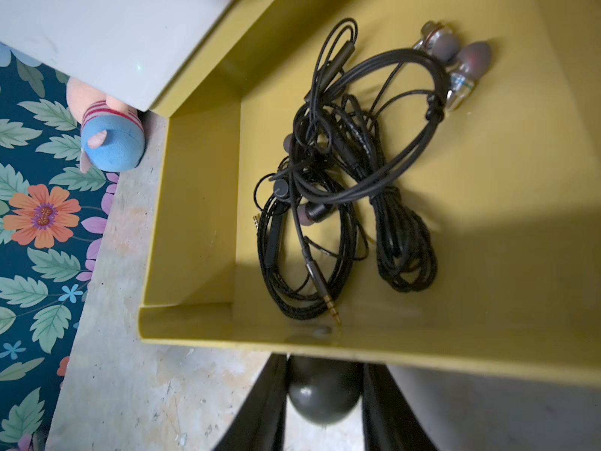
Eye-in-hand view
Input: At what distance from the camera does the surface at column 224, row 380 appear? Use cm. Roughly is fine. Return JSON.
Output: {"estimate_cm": 18}
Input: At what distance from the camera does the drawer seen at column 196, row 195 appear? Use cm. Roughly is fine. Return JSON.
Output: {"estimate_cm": 17}
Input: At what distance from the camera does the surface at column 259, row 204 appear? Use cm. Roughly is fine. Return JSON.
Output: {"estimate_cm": 18}
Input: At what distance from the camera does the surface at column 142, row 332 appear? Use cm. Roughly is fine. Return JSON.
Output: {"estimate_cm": 14}
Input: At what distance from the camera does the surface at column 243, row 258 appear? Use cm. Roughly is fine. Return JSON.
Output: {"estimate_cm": 18}
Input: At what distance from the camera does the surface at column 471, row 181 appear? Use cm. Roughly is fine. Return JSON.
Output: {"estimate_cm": 10}
